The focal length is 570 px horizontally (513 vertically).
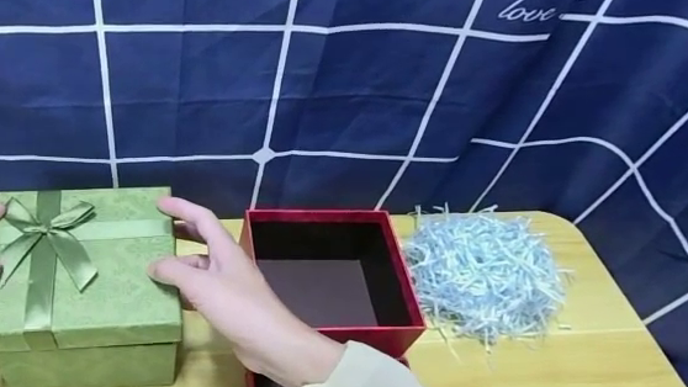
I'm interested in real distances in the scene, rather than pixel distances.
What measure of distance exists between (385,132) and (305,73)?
0.12 m

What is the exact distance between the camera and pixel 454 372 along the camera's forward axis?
1.978ft

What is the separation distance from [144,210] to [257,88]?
0.17m

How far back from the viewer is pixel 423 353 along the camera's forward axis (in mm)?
613

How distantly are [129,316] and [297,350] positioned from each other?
0.419 feet

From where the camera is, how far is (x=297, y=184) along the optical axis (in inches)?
26.04

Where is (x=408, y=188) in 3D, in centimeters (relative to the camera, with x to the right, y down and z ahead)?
(6.9, -0.6, 68.8)

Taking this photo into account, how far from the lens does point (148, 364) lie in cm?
45.5

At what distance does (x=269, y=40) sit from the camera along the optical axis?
0.50m

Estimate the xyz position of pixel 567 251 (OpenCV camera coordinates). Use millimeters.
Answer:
(261, 80, 768)

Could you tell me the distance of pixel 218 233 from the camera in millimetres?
434

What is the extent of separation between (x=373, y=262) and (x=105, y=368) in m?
0.31

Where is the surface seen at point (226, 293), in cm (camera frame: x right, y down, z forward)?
(-8.0, 7.6, 38.3)

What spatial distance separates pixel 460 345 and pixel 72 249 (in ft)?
1.35

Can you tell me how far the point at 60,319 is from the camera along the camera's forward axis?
0.38 metres

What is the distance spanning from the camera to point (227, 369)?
0.54 meters

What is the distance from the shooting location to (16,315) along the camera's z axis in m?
0.37
